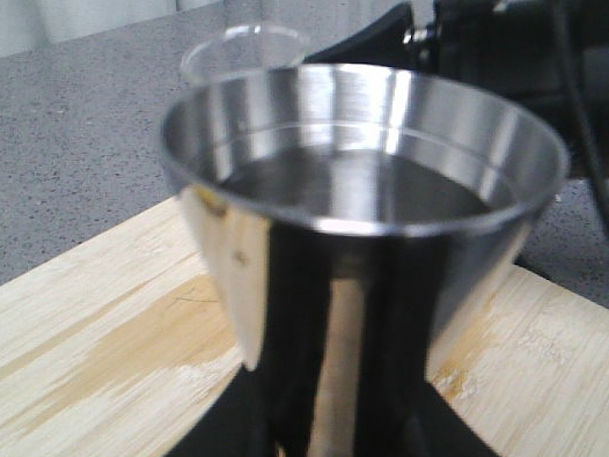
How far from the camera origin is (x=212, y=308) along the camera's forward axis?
0.267 m

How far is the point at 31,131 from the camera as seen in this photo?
42.7cm

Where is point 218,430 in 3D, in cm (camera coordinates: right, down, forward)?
(-1.1, 2.5, 7.3)

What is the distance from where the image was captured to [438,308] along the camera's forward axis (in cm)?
6.1

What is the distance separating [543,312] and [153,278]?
18.6cm

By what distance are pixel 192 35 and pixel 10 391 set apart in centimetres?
43.7

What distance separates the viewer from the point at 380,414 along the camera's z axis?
0.249 feet

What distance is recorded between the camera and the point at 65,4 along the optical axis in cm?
56.8

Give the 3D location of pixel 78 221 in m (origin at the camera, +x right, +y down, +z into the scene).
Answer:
(-0.133, -0.004, 0.344)

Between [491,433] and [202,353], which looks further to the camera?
[202,353]

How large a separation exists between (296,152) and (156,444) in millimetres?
159

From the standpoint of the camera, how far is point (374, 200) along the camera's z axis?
3.73 inches

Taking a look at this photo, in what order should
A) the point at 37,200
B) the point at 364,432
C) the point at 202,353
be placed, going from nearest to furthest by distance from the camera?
1. the point at 364,432
2. the point at 202,353
3. the point at 37,200

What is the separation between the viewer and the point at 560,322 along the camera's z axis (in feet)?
0.852

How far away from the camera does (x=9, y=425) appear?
0.221 m

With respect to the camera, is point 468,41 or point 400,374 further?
point 468,41

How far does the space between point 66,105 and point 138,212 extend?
0.162 meters

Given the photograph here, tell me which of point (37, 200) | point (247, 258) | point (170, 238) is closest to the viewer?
point (247, 258)

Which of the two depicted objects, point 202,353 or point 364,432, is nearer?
point 364,432

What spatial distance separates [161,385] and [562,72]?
0.612ft

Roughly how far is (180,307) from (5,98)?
0.301 metres

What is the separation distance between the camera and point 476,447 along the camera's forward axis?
71 mm

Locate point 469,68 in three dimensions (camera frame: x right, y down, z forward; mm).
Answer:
(55, -53, 187)
